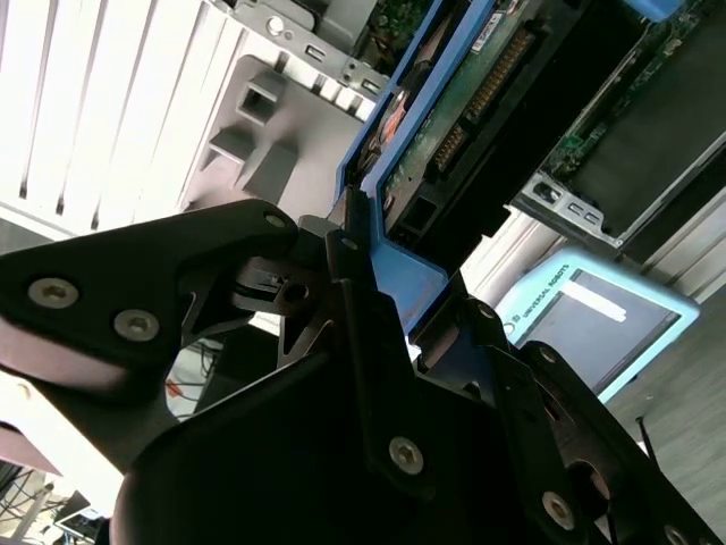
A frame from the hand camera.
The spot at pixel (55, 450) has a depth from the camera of 7 centimeters.
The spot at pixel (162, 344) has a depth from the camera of 7 centimeters.
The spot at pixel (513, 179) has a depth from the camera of 13 centimeters.
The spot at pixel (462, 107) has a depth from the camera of 12 centimeters.
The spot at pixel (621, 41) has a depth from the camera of 11 centimeters.
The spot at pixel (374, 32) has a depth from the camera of 39 centimeters.
